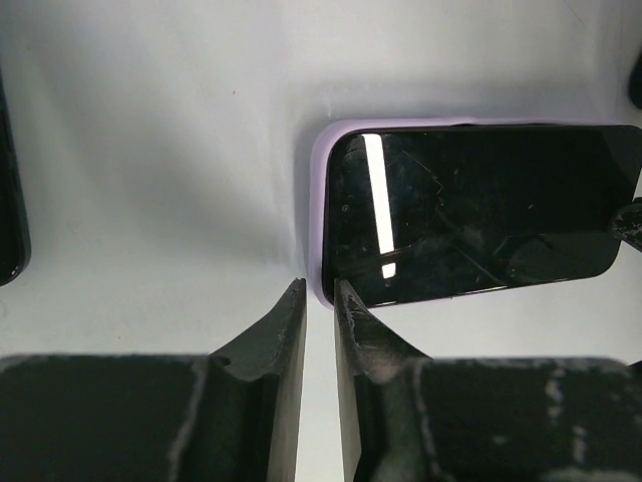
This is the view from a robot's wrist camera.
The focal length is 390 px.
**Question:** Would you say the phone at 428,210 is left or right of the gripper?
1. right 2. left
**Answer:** 1

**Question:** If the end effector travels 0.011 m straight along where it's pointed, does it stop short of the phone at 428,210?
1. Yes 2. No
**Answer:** 1

